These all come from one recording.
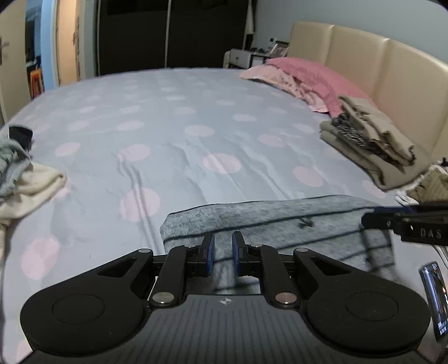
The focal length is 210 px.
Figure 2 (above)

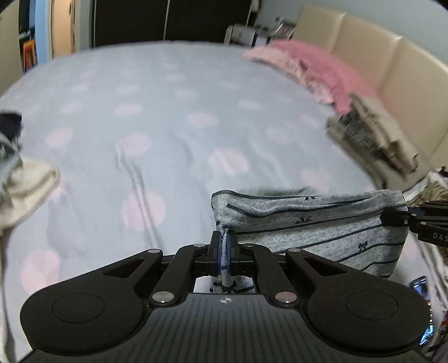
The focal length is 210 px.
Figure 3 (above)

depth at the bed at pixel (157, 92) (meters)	0.52
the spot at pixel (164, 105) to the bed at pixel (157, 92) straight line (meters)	0.09
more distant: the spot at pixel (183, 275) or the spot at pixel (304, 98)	spot at pixel (304, 98)
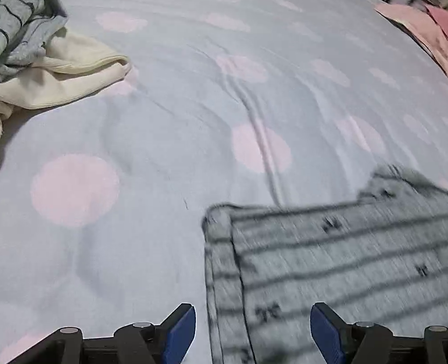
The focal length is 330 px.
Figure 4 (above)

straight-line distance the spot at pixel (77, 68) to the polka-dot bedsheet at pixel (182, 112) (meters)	0.12
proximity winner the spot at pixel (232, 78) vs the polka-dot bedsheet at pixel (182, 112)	polka-dot bedsheet at pixel (182, 112)
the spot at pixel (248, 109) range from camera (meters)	0.36
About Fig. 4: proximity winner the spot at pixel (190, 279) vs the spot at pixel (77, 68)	spot at pixel (190, 279)
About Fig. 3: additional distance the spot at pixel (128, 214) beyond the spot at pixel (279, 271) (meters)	0.18
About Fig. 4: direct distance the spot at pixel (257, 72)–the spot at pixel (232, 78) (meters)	0.05
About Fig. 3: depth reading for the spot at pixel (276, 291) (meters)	0.06
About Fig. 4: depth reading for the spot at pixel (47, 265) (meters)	0.20
